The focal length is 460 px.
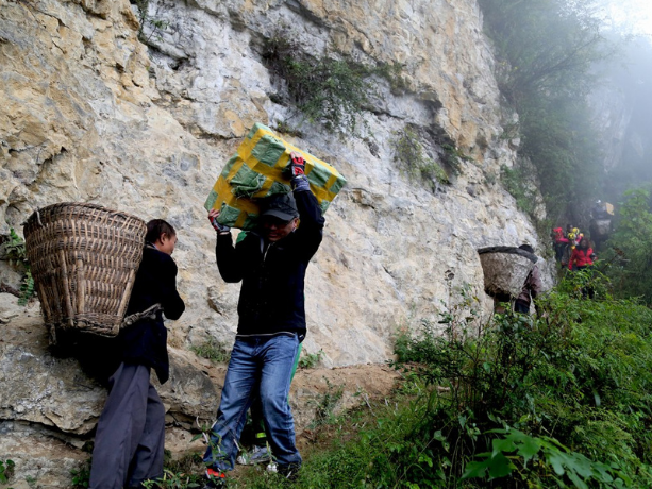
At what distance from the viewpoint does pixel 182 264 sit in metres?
4.85

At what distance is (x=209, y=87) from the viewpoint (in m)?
6.12

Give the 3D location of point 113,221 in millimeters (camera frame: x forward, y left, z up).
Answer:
(2677, 1231, 132)

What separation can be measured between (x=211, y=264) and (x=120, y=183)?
1.22 metres

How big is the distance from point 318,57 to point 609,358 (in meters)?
6.28

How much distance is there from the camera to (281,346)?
3.02 metres

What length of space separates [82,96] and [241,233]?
252 centimetres

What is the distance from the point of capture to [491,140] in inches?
449

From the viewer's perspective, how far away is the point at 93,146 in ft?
14.8

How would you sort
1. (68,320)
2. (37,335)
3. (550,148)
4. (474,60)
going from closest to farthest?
(68,320) < (37,335) < (474,60) < (550,148)

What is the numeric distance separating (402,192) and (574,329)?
524 centimetres

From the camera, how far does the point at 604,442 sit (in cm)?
246

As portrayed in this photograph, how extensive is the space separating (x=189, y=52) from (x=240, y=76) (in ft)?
2.48

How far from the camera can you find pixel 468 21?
1151 centimetres

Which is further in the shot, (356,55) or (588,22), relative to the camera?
(588,22)

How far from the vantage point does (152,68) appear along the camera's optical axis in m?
5.69

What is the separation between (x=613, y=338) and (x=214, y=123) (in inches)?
194

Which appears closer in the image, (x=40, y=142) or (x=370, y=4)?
(x=40, y=142)

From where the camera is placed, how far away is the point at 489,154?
11.2m

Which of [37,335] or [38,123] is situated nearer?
[37,335]

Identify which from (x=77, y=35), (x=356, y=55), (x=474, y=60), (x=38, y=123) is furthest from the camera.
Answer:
(x=474, y=60)

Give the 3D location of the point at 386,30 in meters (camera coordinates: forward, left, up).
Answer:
(8.85, -1.15, 4.07)

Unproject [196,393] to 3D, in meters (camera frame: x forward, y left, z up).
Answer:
(3.52, 0.99, -1.14)
